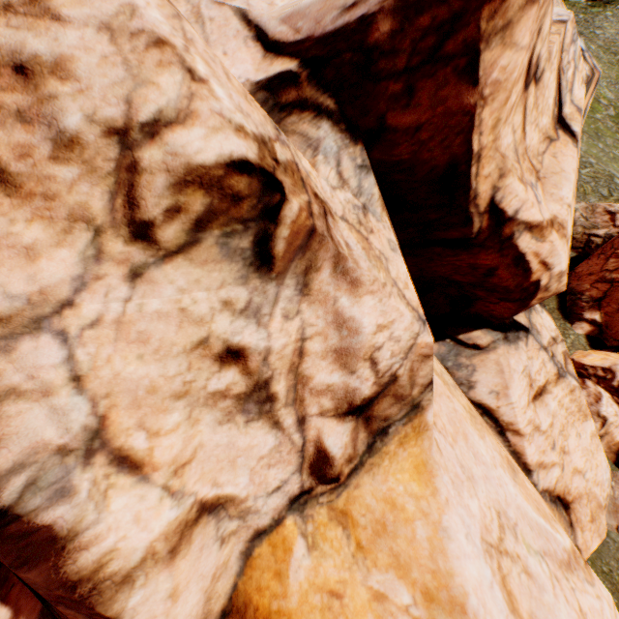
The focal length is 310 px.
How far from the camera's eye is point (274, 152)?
13.9ft

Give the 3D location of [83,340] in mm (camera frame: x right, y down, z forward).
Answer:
(-2617, 364, 3586)

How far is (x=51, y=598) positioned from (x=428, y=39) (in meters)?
8.92

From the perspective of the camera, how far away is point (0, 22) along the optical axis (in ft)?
10.0

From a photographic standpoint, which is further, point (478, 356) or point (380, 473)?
point (478, 356)

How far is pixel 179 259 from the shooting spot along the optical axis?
3.75 meters

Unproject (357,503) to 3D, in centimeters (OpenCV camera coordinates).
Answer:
(83, 337, 538)

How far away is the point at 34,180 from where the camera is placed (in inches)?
126

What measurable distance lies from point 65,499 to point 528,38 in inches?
366

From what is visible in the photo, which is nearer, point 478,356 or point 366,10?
point 366,10

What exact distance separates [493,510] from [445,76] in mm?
7595

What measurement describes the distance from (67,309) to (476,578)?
671cm

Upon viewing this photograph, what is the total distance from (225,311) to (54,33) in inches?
133

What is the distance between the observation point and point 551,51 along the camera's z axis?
729 cm

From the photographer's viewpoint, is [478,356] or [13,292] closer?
[13,292]

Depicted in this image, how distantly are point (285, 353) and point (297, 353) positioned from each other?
0.62 ft

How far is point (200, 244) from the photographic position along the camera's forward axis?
3.75 m

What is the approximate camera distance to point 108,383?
12.1ft

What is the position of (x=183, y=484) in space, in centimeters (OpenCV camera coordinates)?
(-169, 233, 413)

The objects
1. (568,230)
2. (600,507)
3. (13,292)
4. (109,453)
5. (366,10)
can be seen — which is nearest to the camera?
(13,292)

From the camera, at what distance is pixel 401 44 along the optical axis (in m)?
4.79

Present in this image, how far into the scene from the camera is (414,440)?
5738 millimetres

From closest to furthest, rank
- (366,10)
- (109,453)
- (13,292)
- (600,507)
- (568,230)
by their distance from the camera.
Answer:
1. (13,292)
2. (109,453)
3. (366,10)
4. (568,230)
5. (600,507)
